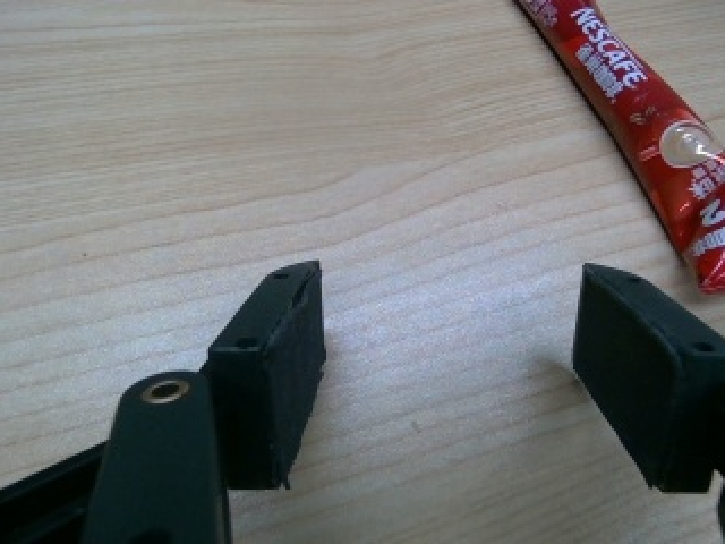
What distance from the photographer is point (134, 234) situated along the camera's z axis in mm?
131

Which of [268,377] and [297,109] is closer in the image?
[268,377]

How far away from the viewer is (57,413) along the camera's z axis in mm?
108

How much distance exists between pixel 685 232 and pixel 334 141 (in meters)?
0.099

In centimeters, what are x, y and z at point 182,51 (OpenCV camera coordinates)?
(-5.9, -7.3, 16.7)

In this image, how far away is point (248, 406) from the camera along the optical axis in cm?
7.0

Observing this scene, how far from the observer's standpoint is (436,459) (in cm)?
10.1

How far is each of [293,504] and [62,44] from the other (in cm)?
16.3

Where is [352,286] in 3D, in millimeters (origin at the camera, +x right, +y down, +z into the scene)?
(-2, 4, 122)

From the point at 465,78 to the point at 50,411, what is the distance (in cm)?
14.6

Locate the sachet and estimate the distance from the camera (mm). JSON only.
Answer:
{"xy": [671, 146], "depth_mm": 125}

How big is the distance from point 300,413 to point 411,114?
0.339 feet

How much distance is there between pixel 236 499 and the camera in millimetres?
99

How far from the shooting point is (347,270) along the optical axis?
4.89 inches

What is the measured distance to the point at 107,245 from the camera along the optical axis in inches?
5.08

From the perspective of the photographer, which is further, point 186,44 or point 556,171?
point 186,44

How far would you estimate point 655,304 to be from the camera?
0.242ft

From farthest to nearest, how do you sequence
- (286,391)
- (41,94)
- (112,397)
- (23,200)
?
(41,94), (23,200), (112,397), (286,391)
